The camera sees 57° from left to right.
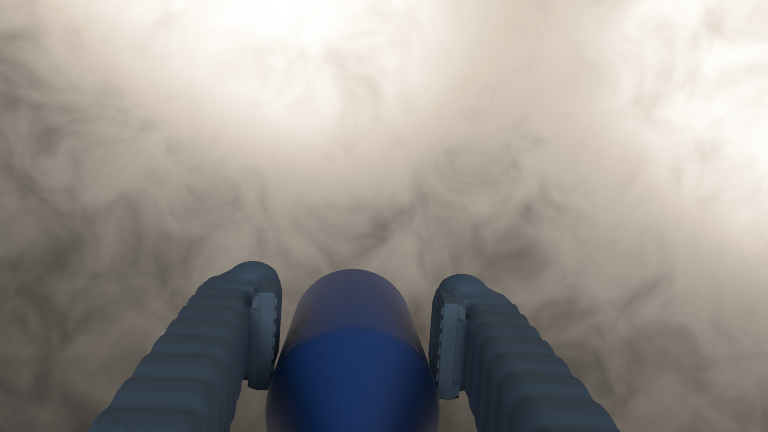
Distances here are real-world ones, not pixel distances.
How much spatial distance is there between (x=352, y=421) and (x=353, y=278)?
5.86 inches

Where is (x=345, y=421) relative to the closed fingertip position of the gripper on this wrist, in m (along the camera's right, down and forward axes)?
(0.000, 0.015, -0.086)

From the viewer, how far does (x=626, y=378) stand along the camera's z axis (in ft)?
1.83

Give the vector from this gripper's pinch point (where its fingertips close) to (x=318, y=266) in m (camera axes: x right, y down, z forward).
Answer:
(-0.039, -0.008, 0.242)

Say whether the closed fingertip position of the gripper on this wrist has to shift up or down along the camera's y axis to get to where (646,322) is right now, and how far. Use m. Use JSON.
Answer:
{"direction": "down", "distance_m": 0.037}

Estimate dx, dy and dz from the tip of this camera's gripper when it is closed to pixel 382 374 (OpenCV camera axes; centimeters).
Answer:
(1.1, 0.6, -6.3)

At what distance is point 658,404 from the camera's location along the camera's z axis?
560 millimetres

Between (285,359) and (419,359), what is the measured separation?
0.05 meters

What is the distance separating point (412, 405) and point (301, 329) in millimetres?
68

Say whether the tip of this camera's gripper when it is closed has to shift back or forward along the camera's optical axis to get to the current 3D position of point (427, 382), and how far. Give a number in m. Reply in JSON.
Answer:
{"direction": "back", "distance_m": 0.046}

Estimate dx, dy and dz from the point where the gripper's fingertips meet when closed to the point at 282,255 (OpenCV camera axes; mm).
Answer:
(-66, -17, 240)

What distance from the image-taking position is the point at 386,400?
226 mm

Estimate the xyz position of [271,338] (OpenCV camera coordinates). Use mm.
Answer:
(-42, 46, 264)

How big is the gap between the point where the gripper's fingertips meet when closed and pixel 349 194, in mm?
248

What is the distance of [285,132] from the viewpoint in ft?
1.75

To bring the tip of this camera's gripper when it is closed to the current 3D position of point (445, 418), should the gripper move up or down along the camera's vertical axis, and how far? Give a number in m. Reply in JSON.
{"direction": "down", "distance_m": 0.113}

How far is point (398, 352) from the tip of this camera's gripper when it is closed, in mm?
51

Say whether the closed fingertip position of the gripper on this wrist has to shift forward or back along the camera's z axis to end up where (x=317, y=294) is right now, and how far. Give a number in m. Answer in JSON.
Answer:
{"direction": "forward", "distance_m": 0.042}

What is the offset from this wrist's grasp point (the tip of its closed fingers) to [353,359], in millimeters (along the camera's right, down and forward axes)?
(1, 2, -59)

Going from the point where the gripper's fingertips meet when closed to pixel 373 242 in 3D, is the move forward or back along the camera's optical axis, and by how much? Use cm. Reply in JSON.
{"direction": "forward", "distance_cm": 24.3}
